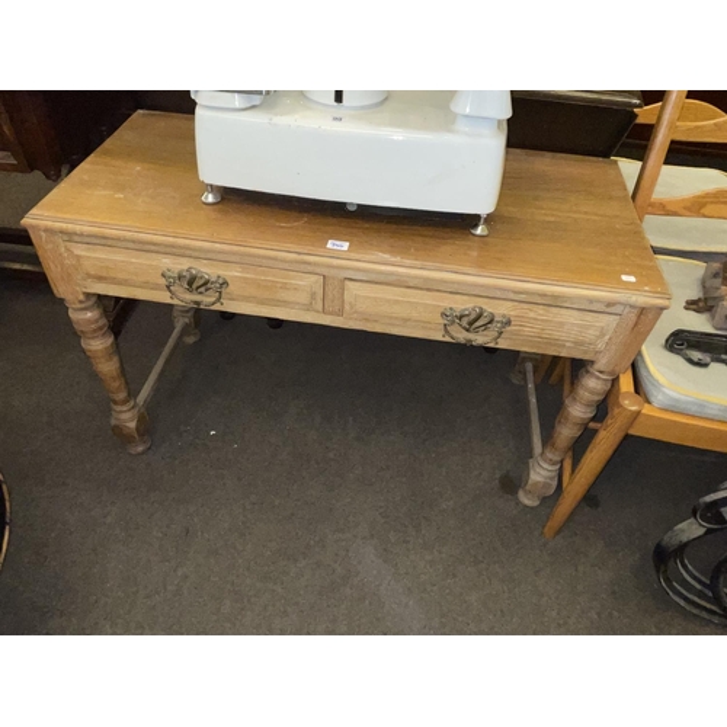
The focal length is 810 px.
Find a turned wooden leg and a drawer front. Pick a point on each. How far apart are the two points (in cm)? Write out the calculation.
Turned wooden leg: at (111, 372), depth ≈ 166.5 cm
Drawer front: at (512, 336), depth ≈ 140.1 cm
Offset in the image plane ≈ 77.7 cm
Depth offset = 166.5 - 140.1 = 26.4 cm
Distance = sqrt(offset in the image plane^2 + depth offset^2) = sqrt(77.7^2 + 26.4^2) = 82.1 cm
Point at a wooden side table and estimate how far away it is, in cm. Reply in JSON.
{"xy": [355, 282], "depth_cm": 137.4}
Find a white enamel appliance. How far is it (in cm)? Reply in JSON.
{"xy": [358, 146], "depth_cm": 128.6}
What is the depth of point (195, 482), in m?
1.819
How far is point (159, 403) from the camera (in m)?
1.987
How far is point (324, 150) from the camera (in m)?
1.301
